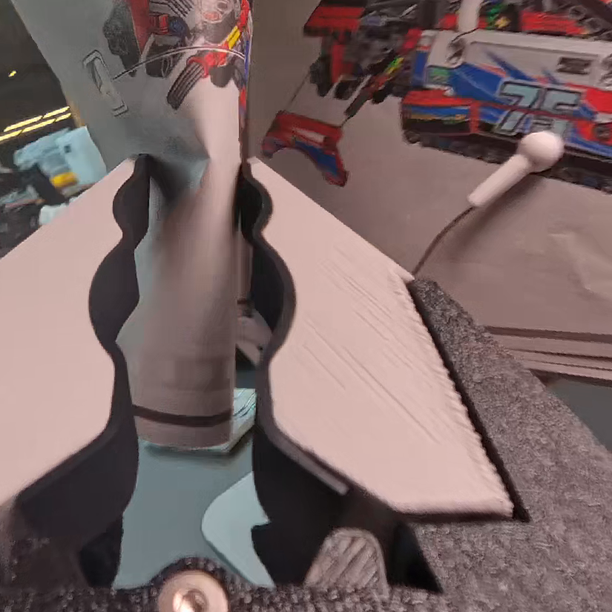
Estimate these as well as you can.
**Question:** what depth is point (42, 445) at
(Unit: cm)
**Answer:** 6.8cm.

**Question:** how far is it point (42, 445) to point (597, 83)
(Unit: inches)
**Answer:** 6.5in.

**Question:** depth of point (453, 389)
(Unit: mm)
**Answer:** 84mm.

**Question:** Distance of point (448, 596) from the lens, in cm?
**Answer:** 6.4cm.

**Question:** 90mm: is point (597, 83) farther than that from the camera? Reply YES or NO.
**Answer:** YES.

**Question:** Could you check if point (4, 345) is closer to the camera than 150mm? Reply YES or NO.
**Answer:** YES.

